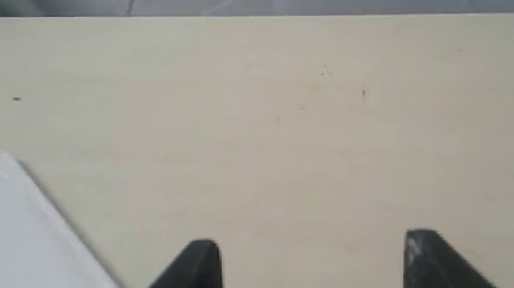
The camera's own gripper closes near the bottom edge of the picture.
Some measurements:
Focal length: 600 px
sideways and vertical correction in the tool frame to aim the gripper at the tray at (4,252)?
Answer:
left 19.3 centimetres / down 14.3 centimetres
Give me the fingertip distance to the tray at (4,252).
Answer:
33.7 centimetres
